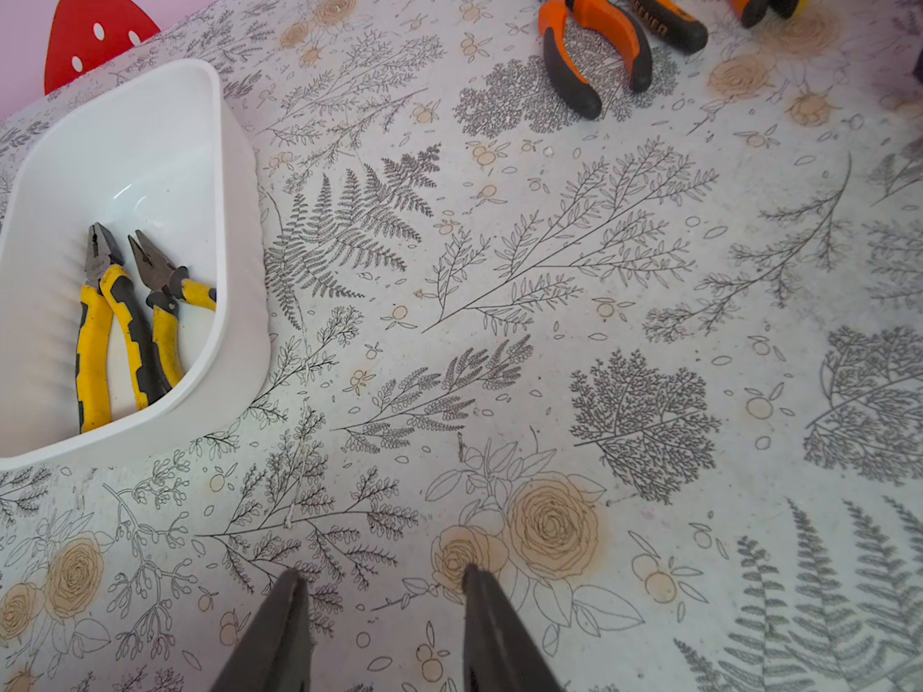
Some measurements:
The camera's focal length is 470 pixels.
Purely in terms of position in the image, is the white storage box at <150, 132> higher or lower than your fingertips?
higher

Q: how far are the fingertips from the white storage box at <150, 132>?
357 mm

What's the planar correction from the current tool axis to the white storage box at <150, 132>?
left by 182 mm, then up by 47 mm

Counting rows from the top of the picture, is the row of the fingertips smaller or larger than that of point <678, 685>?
smaller

